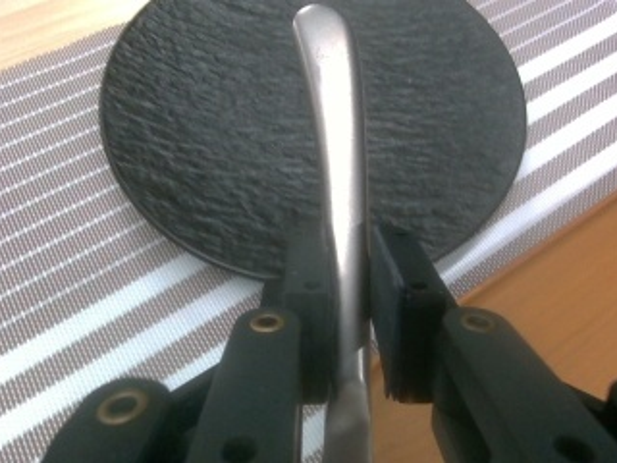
depth at the spot at [592, 199] (centimeters) = 21
est. distance the spot at [85, 269] to the spot at [469, 132] (centimeters) = 19
the spot at [255, 35] camera distance (centimeters) = 23
the spot at [112, 91] distance from lens (centimeters) = 20
